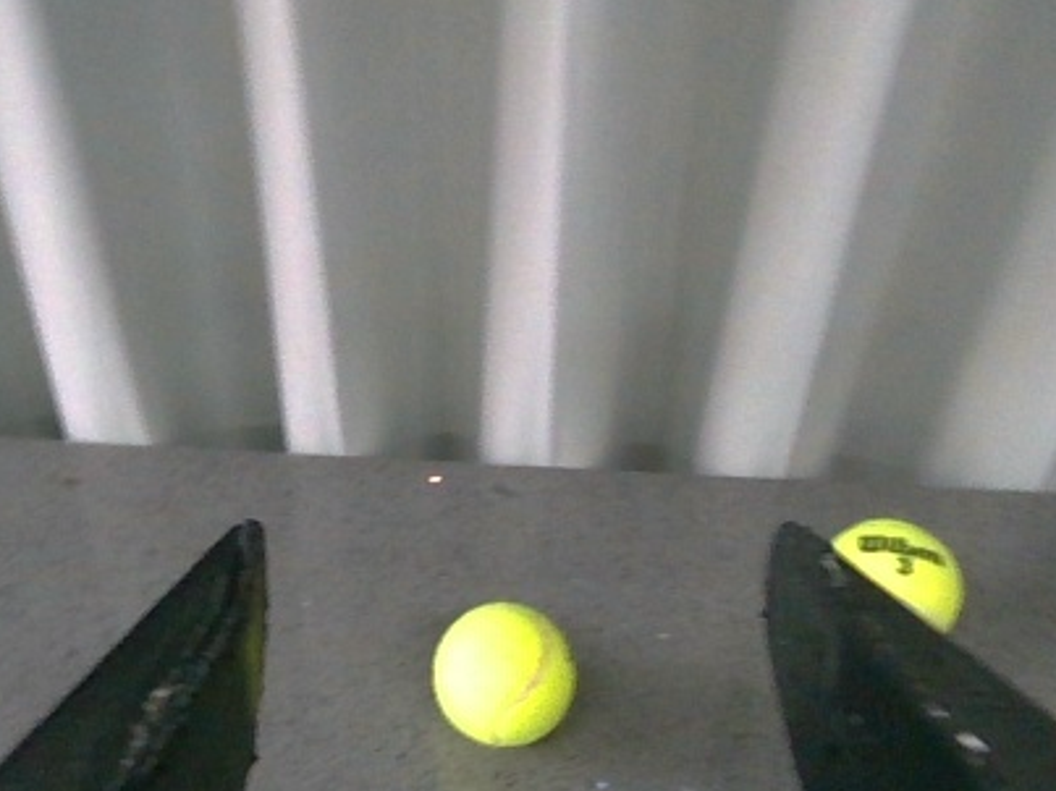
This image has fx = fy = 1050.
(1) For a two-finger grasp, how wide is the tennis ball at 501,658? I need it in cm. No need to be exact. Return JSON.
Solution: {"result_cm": 7}
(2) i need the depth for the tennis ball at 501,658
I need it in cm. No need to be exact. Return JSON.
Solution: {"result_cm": 48}
